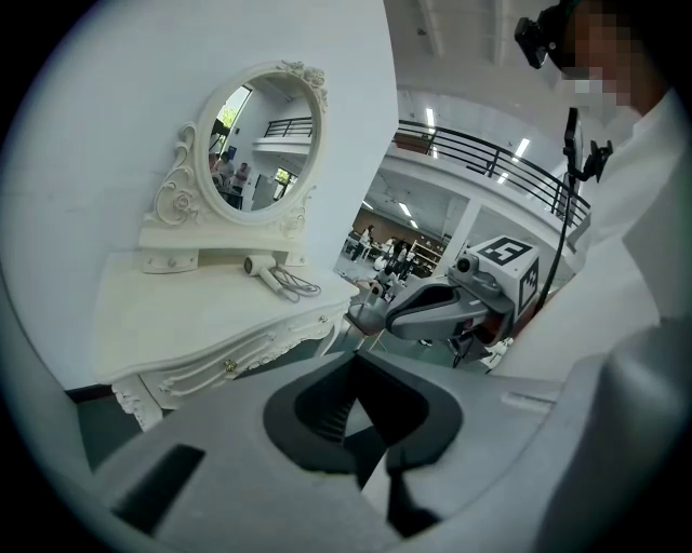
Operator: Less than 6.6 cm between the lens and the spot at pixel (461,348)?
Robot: No.
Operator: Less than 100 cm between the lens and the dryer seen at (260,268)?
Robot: Yes.
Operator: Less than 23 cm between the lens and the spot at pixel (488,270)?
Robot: Yes.
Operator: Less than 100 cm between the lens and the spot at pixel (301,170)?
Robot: Yes.
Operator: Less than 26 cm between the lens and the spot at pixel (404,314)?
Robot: Yes.
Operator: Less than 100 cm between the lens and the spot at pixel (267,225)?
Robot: Yes.
